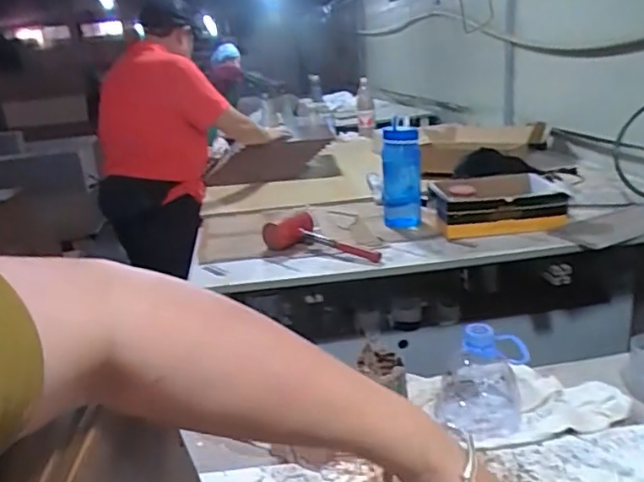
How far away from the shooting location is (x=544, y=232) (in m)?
1.458

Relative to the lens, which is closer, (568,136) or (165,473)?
(165,473)

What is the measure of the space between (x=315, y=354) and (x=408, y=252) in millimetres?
1117

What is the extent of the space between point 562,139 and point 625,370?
158.5cm

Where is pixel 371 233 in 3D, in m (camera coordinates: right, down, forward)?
(0.138, -0.020, 1.614)

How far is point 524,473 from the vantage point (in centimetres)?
62.9

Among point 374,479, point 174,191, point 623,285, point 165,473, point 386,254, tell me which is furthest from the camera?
point 174,191

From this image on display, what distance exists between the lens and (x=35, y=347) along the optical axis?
23.8 cm

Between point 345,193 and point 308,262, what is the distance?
0.744 metres

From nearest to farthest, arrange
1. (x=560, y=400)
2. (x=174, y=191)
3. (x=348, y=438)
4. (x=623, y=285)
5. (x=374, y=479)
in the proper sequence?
1. (x=348, y=438)
2. (x=374, y=479)
3. (x=560, y=400)
4. (x=623, y=285)
5. (x=174, y=191)

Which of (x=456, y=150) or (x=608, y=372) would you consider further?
(x=456, y=150)

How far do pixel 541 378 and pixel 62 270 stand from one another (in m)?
0.637

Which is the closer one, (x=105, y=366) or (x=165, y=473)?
(x=105, y=366)

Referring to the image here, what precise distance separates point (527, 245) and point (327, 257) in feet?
1.555

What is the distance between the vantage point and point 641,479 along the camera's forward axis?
1.986ft

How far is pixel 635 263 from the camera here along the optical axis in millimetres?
1793

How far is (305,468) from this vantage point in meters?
0.657

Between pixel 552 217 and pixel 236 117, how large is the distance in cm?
110.5

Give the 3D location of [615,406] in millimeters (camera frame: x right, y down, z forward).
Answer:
(355, 200, 706)

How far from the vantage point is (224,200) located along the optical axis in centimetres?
214.3

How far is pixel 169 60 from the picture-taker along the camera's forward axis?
1985 mm

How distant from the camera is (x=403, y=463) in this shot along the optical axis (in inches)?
13.14

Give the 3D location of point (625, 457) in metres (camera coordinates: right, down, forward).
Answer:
(0.331, 0.237, 0.637)
